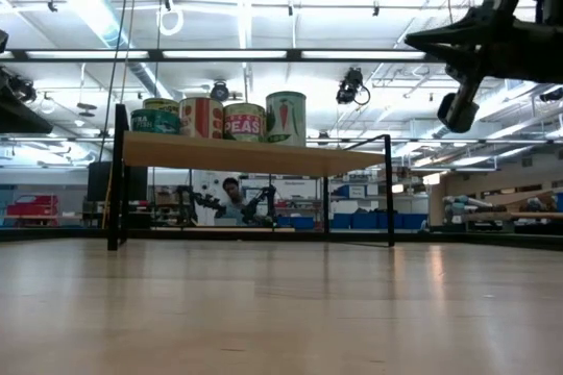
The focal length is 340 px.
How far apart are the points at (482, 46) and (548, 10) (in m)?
0.09
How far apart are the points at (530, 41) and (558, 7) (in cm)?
7.3
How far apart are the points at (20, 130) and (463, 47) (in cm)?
57.2
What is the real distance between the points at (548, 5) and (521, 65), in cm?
9.3
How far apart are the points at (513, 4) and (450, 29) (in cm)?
6.0
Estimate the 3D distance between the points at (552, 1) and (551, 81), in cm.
8.8
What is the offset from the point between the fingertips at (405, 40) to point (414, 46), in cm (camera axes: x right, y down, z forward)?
0.8, 0.9, -0.5
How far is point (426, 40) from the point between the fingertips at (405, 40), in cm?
2.2
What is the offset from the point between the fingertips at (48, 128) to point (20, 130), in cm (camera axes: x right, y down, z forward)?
-2.3, 0.7, -2.3
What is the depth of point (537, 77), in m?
0.35
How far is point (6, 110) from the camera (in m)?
0.42
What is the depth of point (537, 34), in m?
0.34
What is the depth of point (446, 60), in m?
0.36
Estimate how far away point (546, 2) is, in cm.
37.8
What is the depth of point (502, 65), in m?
0.35
